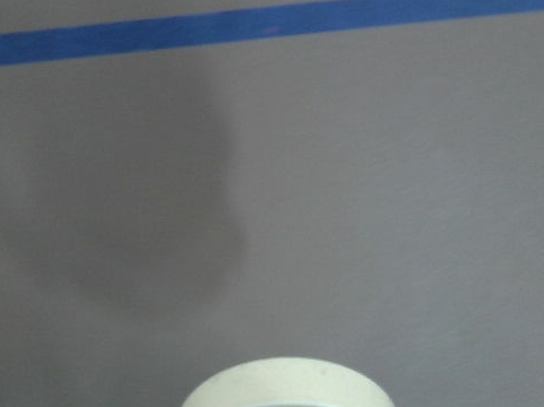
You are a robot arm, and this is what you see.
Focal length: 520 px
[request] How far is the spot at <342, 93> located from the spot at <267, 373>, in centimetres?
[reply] About 10.6 cm
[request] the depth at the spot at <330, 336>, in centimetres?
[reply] About 22.2 cm
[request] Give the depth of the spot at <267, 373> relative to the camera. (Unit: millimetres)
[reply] About 124 mm
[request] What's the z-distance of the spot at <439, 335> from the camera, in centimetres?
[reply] About 22.7 cm
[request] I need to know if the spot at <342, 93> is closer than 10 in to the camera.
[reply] Yes
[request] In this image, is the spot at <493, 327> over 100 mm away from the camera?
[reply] Yes
